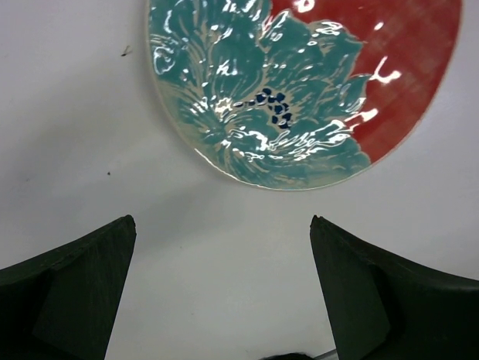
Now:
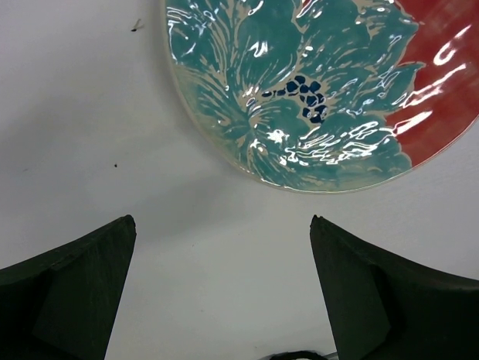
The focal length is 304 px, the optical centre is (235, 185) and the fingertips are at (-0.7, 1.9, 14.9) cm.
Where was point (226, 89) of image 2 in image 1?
[203, 101]
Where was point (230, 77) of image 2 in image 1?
[206, 91]
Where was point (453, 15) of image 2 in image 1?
[390, 34]
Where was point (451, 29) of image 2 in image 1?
[389, 46]
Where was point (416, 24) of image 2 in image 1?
[360, 43]
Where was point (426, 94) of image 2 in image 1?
[376, 100]
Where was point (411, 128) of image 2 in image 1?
[366, 130]
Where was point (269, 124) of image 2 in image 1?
[242, 130]
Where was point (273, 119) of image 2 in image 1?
[245, 126]
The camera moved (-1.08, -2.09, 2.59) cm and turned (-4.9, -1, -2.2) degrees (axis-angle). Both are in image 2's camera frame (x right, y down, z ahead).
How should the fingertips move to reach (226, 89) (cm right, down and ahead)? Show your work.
In image 1: (203, 101)
Lens distortion: small
Corrected for the turn = (203, 101) rotated by (4.9, 1, 2.2) degrees = (211, 71)
Disparity in y = 71 - 89 = -18 px
Pixels from centre = 71 - 185 = -114 px
Depth = (focal length × move down - pixels from centre × move ahead) / disparity = (304 × (-2.09) - (-114) × 2.59) / (-18) = (-635.36 - (-295.26)) / (-18) = -340.1 / (-18) = 18.9 cm
Right of the camera = (x - centre x) × depth / focal length = (226 - 235) × 18.9 / 304 = -0.6 cm
Down from the camera = (y - centre y) × depth / focal length = (89 - 185) × 18.9 / 304 = -6.0 cm
From the fingertips = (right, down, depth) - fingertips = (-0.6, -6.0, 18.9) - (-0.7, 1.9, 14.9) = (0.1, -7.9, 4.0) cm
Would the fingertips close on that exact spot? no
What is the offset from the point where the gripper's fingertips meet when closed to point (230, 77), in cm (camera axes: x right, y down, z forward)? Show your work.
In image 1: (206, 91)
Lens distortion: small
Corrected for the turn = (206, 91) rotated by (4.9, 1, 2.2) degrees = (215, 61)
Disparity in y = 61 - 77 = -16 px
Pixels from centre = 61 - 185 = -124 px
Depth = (focal length × move down - pixels from centre × move ahead) / disparity = (304 × (-2.09) - (-124) × 2.59) / (-16) = (-635.36 - (-321.16)) / (-16) = -314.2 / (-16) = 19.6 cm
Right of the camera = (x - centre x) × depth / focal length = (230 - 235) × 19.6 / 304 = -0.3 cm
Down from the camera = (y - centre y) × depth / focal length = (77 - 185) × 19.6 / 304 = -7.0 cm
From the fingertips = (right, down, depth) - fingertips = (-0.3, -7.0, 19.6) - (-0.7, 1.9, 14.9) = (0.4, -8.9, 4.7) cm
Would the fingertips close on that exact spot? no
